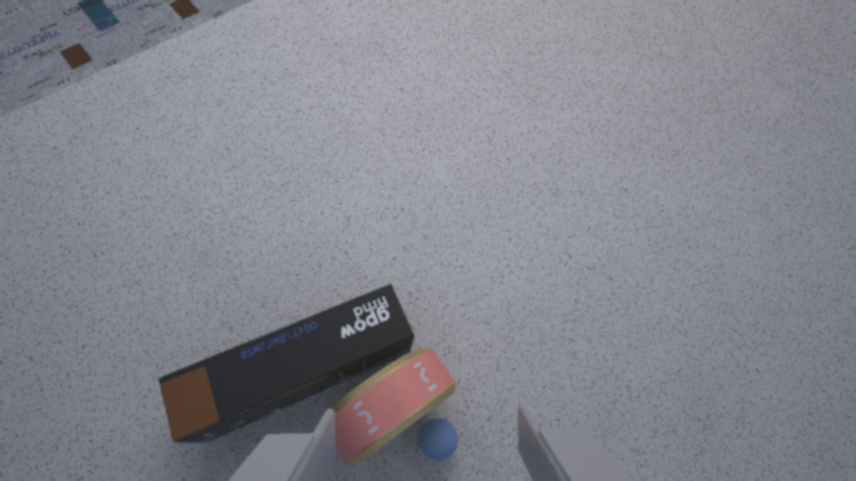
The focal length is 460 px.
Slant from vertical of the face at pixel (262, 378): 90°
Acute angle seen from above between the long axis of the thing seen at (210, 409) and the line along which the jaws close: 24°
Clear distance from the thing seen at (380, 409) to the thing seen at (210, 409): 1cm
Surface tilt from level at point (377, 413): 15°
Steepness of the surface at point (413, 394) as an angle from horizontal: 16°
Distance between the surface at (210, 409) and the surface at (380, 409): 10cm
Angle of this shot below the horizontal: 65°
